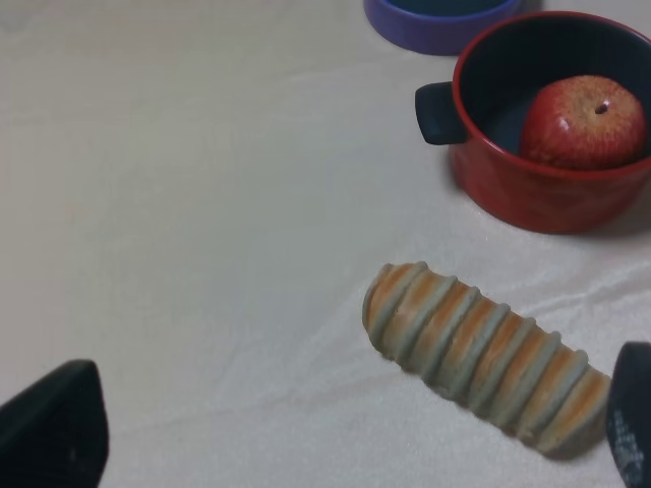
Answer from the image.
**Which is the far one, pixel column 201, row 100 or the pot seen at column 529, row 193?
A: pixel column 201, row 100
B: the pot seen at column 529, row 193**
A

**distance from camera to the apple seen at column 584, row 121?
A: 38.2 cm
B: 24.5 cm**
A

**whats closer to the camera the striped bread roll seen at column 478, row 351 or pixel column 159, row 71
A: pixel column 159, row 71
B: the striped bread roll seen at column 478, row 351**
B

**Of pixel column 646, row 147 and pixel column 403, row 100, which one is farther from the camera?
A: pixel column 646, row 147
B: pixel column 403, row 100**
B

